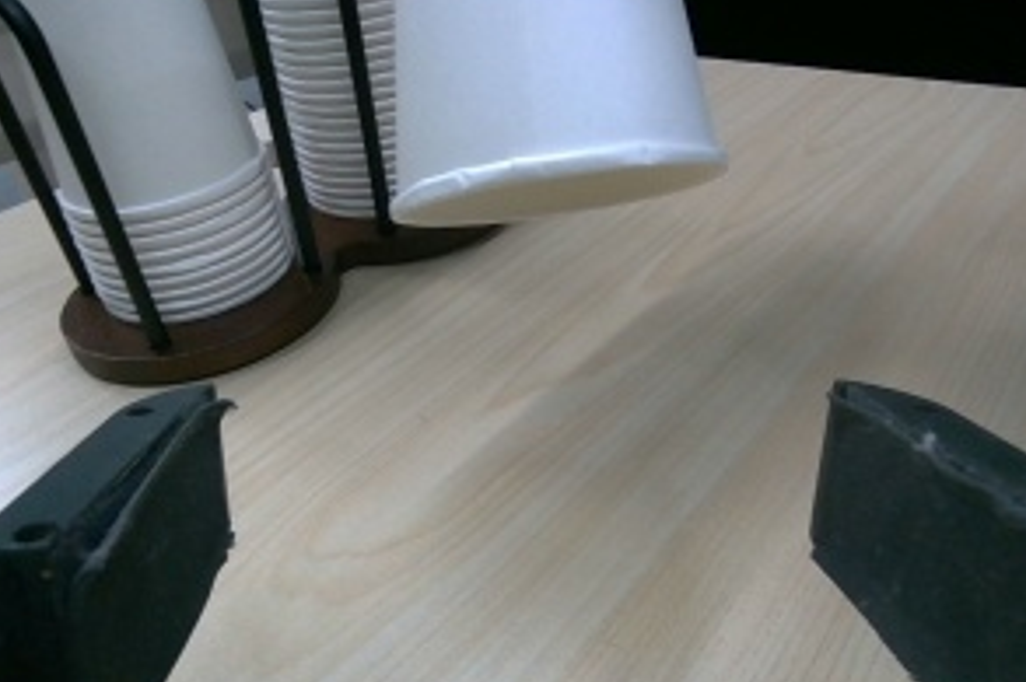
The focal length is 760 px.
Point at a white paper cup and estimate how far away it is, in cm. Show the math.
Pixel: (548, 68)
Endpoints: (400, 87), (702, 87)
Span in the image = 702 - 400 = 302 px
True span ≈ 6.5 cm
Distance = focal length × true span / span in the image = 760 × 6.5 / 302 = 16.4 cm
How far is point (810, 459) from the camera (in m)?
0.201
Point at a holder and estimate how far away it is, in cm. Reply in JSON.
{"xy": [148, 351], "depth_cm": 25.7}
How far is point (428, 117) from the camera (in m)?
0.163
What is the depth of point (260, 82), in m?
0.251
